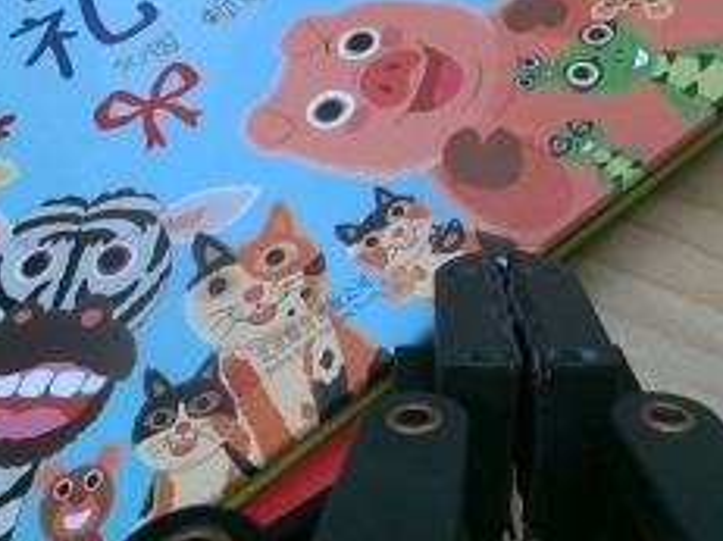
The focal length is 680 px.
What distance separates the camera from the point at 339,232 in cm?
12.0

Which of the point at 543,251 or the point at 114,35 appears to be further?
the point at 114,35

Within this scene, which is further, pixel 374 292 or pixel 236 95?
pixel 236 95

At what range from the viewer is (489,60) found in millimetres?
132

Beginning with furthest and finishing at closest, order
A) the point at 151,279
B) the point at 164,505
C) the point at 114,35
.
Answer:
1. the point at 114,35
2. the point at 151,279
3. the point at 164,505

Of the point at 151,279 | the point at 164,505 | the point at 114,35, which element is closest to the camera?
the point at 164,505

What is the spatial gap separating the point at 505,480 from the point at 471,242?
0.045 m

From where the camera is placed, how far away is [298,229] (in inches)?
4.81

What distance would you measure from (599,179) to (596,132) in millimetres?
10

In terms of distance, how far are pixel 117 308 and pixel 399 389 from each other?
0.062 metres

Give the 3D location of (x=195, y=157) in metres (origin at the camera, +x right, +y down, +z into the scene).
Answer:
(-0.032, -0.022, 0.137)

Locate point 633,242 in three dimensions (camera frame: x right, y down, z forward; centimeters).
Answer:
(5.3, -0.5, 12.7)

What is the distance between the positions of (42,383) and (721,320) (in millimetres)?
118

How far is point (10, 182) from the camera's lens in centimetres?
14.7

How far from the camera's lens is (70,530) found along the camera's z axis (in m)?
0.105

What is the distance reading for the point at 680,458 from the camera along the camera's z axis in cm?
6.1

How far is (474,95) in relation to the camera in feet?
0.420

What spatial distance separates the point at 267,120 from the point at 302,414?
62 mm

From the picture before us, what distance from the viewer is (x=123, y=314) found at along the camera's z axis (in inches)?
4.83

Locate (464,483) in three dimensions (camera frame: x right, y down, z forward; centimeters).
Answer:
(0.9, 1.9, 6.1)

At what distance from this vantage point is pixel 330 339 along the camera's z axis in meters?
0.110

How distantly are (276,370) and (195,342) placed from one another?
0.016 m

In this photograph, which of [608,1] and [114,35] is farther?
[114,35]
